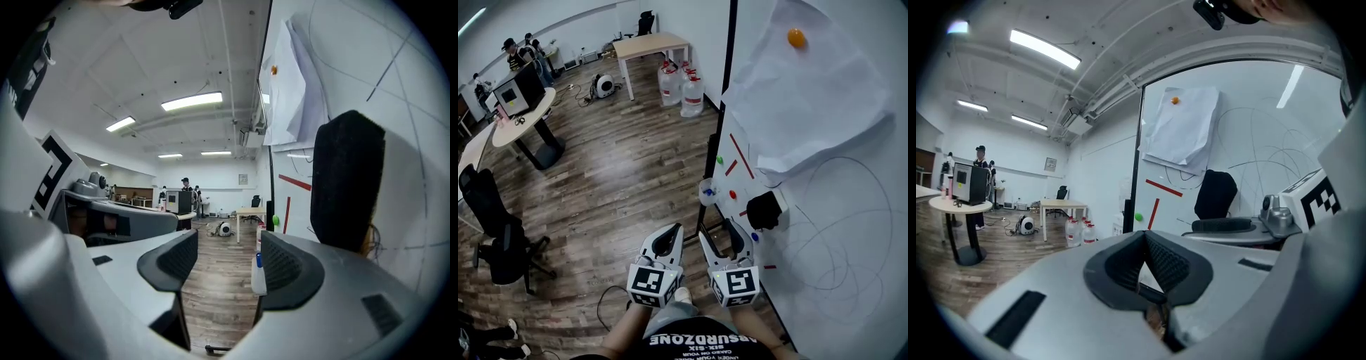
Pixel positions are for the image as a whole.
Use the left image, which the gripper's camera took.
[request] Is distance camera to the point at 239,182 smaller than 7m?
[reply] yes
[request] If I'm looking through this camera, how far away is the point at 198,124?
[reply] ~3.09m
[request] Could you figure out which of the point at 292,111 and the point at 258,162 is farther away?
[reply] the point at 258,162
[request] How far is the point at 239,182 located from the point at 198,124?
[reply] ~3.00m
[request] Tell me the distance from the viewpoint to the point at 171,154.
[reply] ~4.50m
